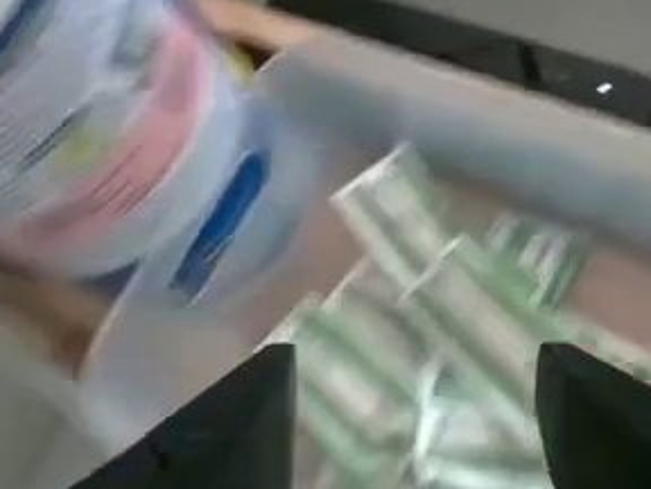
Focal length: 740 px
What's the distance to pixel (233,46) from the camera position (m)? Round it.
about 0.34 metres
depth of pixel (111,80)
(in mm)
about 195 millimetres
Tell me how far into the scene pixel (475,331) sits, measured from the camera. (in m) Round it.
about 0.24 metres
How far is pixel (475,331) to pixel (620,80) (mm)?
about 495 millimetres
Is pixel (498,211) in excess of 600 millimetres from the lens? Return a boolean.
false
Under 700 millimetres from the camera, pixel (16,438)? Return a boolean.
true
